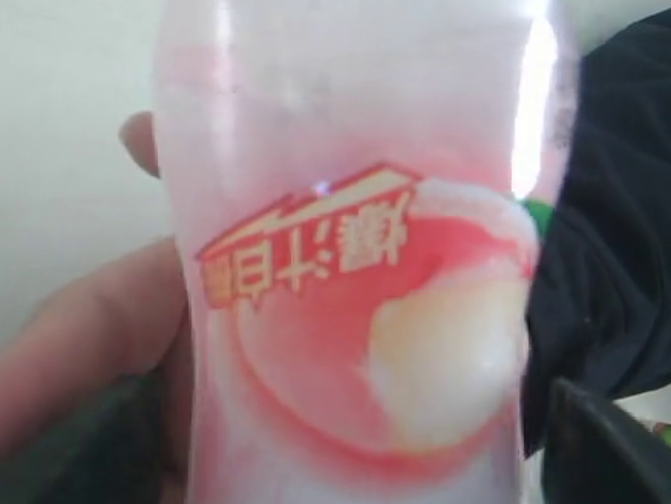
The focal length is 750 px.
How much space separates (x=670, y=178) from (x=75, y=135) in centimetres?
24.9

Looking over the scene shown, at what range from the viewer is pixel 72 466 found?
9.1 centimetres

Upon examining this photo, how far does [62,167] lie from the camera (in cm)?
22.3

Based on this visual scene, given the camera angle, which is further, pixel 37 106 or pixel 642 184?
pixel 642 184

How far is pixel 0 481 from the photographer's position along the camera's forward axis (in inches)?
3.35

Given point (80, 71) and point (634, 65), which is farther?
point (634, 65)

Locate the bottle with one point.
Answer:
(359, 282)

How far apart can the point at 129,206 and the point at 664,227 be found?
223 mm

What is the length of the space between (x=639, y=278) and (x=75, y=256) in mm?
221

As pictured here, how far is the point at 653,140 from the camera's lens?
1.107 feet

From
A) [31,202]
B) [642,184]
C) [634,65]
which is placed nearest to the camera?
[31,202]

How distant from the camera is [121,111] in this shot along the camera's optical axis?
23.6 cm

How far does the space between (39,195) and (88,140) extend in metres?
0.022

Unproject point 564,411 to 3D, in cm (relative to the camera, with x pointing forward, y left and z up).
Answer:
(11.5, -3.5, -2.4)

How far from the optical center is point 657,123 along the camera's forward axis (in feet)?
1.114

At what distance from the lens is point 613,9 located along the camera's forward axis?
46.0 cm

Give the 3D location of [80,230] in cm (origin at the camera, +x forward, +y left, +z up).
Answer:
(22.8, 7.6, 0.6)

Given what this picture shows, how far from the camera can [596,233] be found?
1.015ft
